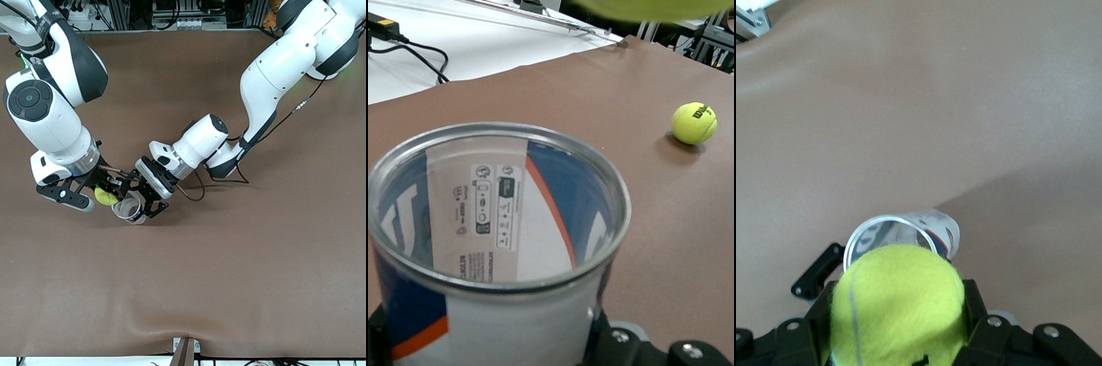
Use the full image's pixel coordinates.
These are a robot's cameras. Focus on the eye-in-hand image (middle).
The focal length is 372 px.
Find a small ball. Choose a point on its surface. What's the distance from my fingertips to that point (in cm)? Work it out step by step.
Where the fingertips would meet: pixel (494, 312), depth ≈ 16.4 cm
Small ball: pixel (694, 122), depth ≈ 58.4 cm
Forward = object depth - fingertip depth = 58.4 - 16.4 = 42.0 cm
Right of the fingertips ≈ 28.9 cm
Down from the fingertips ≈ -14.1 cm
Straight-line distance = sqrt(forward^2 + right^2 + down^2) = sqrt(42.0^2 + 28.9^2 + (-14.1)^2) = 52.9 cm
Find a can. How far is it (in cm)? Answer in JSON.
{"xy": [496, 254], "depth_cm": 18.2}
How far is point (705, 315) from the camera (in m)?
0.342
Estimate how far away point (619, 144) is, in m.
0.572
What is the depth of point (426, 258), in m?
0.163
